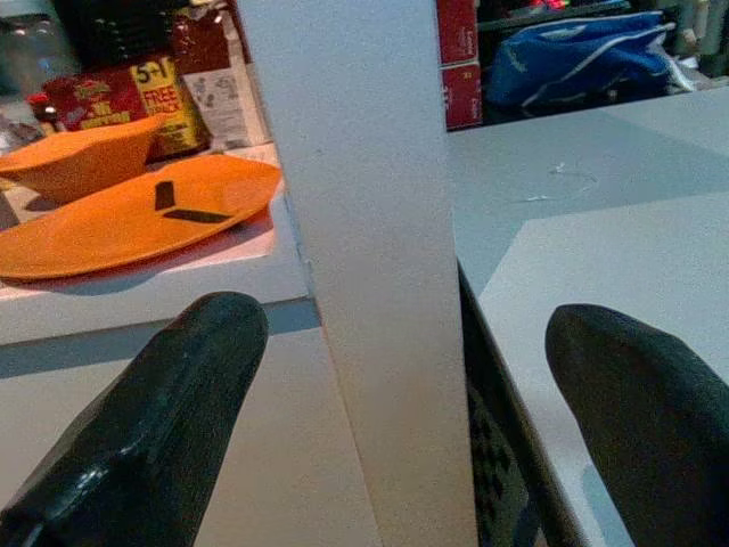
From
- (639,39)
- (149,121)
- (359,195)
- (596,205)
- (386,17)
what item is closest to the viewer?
(386,17)

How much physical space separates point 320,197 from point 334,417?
183 mm

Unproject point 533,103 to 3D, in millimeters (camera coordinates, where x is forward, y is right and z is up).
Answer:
(826, 289, 306)

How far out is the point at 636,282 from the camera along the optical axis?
0.31 m

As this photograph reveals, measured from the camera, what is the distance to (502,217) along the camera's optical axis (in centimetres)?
43.4

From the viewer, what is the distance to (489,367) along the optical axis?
0.31m

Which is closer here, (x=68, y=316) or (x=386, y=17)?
(x=386, y=17)

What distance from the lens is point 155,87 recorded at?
562mm

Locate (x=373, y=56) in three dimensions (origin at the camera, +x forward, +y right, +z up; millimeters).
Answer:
(215, 1, 101)

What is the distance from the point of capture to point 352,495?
16.06 inches

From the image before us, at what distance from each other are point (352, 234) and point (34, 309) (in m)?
0.20

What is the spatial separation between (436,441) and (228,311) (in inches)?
12.19

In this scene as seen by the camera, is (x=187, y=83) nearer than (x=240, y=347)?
No

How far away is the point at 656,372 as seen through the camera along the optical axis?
6.9cm

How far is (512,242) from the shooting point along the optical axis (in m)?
0.39

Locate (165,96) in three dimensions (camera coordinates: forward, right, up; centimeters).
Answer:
(56.6, -25.3, 21.9)

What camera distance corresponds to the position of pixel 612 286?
312 millimetres

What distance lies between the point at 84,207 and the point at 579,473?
0.42 m

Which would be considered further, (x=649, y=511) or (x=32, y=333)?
(x=32, y=333)

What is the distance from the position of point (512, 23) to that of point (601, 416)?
895 mm

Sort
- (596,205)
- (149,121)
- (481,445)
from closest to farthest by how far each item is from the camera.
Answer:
(481,445) < (596,205) < (149,121)

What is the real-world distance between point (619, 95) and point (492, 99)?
209mm

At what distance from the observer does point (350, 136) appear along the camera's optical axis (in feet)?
0.77
